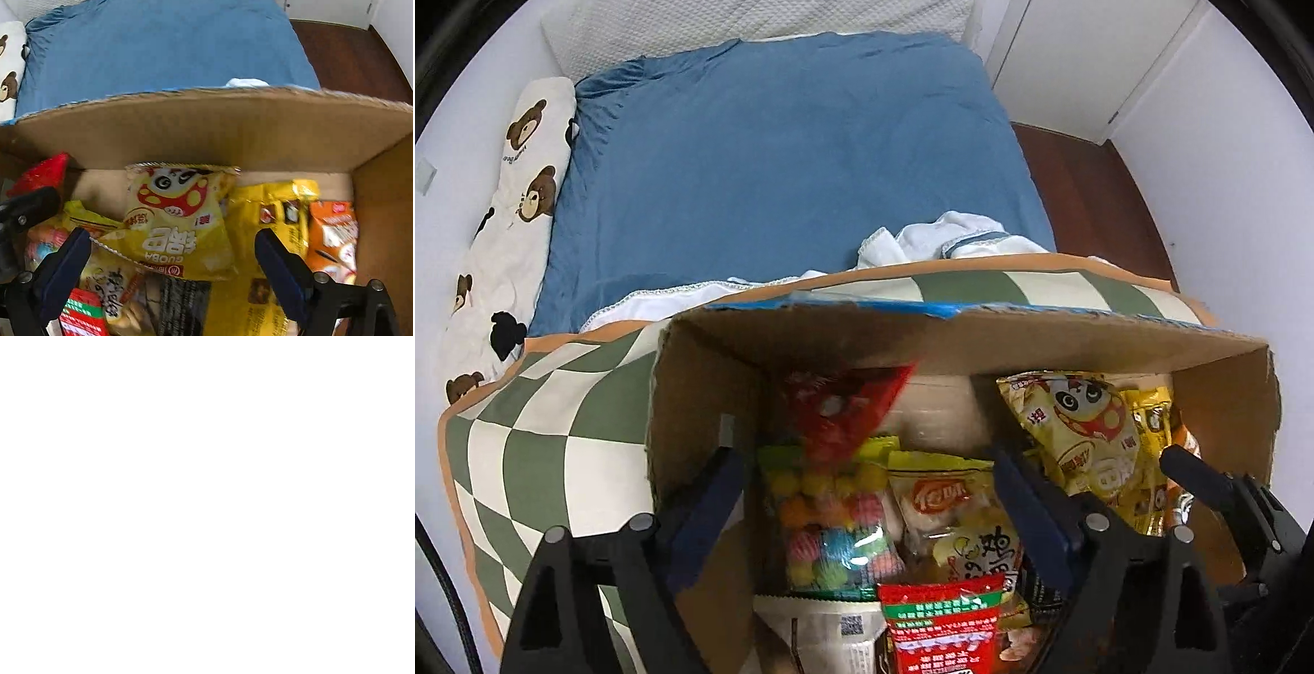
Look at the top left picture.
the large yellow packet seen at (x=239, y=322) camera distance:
4.3 in.
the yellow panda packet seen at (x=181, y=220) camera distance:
5.6 in.
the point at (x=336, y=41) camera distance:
46.5 in.
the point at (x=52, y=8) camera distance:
32.8 in.
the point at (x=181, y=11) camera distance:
28.2 in.
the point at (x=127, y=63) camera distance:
26.3 in.
